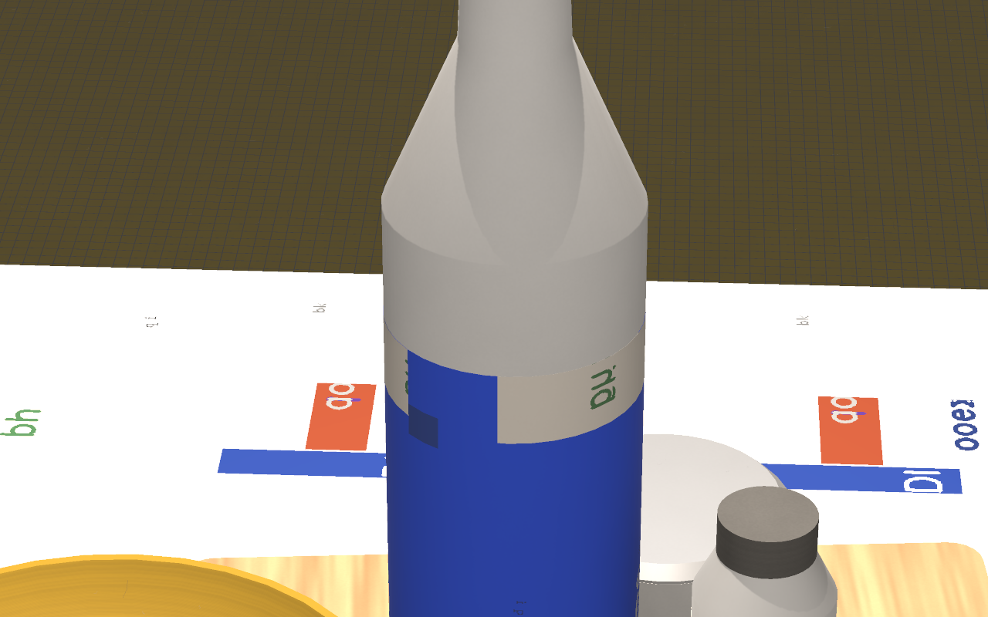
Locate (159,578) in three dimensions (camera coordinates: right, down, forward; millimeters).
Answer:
(-105, 85, 1112)

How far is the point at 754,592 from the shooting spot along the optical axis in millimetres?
1043

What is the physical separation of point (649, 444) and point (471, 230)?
0.219 m

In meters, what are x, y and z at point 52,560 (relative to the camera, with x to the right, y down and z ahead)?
(-0.138, 0.079, 1.112)

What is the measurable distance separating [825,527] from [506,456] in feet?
0.731

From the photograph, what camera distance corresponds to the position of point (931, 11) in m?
3.471

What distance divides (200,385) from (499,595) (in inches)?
10.86

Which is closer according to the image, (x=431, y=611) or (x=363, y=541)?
(x=431, y=611)

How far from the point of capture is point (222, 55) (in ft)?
11.122

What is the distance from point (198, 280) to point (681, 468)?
10.16 inches

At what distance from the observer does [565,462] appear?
39.95 inches

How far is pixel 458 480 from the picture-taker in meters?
1.019

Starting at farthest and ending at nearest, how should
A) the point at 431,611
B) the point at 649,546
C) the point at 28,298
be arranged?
the point at 28,298, the point at 649,546, the point at 431,611

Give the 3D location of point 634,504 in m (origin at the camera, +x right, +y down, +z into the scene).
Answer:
(0.042, 0.058, 1.048)

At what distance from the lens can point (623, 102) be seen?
3303 mm

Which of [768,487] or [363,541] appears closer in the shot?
[768,487]

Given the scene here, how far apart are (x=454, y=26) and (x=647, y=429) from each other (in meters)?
2.212

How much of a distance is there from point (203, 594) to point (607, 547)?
0.470 feet

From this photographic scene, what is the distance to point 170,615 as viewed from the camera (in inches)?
43.75

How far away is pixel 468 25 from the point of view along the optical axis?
38.35 inches

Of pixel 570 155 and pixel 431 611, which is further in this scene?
pixel 431 611

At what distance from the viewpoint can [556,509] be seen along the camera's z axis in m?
1.022

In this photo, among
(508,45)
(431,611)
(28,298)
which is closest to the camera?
(508,45)
